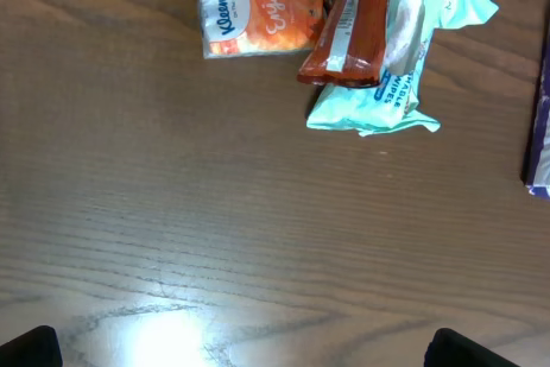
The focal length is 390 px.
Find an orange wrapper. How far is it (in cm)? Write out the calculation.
Pixel: (252, 27)
Edge pixels: (202, 28), (321, 28)
Size in the image = 321 - 202 = 119 px
Real size ≈ 7.1 cm
Depth = focal length * real size / size in the image = 390 * 7.1 / 119 = 23.3 cm
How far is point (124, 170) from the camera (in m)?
0.259
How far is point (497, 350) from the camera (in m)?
0.332
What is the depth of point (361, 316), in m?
0.306
